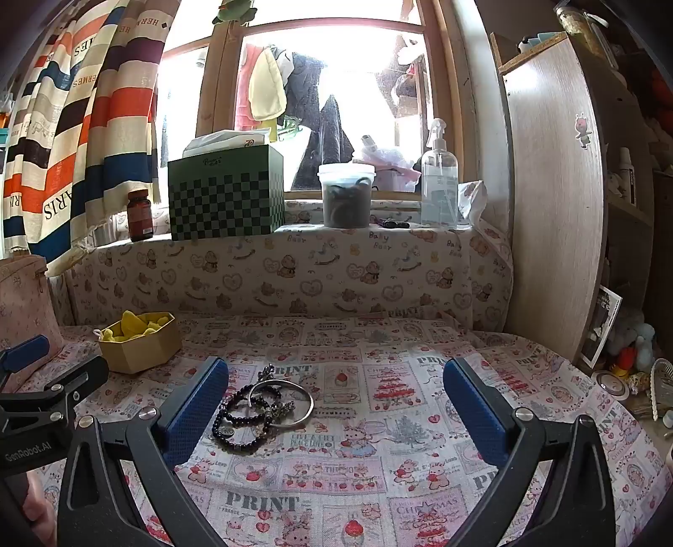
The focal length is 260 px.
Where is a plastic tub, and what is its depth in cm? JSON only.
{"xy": [347, 183], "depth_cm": 38.1}
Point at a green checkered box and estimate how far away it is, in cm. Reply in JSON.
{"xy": [223, 192], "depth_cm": 33.4}
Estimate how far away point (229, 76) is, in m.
0.427
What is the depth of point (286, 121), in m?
0.750
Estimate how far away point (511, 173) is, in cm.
36.0
